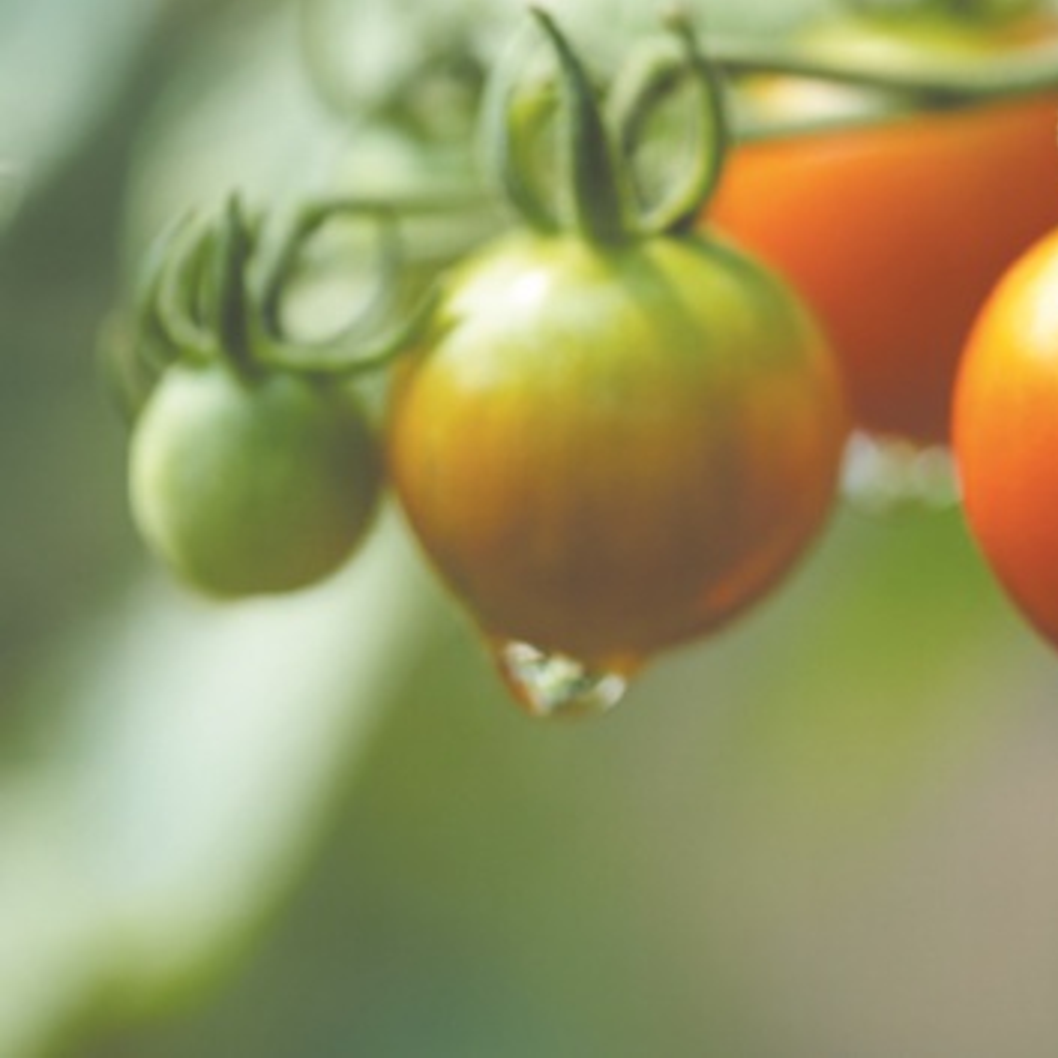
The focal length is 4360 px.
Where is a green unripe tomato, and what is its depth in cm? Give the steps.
Pixel: (253, 478)
Edges: (130, 460), (379, 496)
Apparent span = √((379 − 130)² + (496 − 460)²) = 252 px
Actual span ≈ 1.4 cm
Depth = focal length × actual span / apparent span = 4360 × 1.4 / 252 = 24.2 cm
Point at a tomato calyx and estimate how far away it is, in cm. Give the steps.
Pixel: (250, 301)
Edges: (130, 316), (430, 295)
Apparent span = √((430 − 130)² + (316 − 295)²) = 301 px
Actual span ≈ 1.7 cm
Depth = focal length × actual span / apparent span = 4360 × 1.7 / 301 = 24.6 cm
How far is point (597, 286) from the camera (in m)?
0.239
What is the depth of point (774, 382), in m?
0.242
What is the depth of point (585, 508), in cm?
23.8
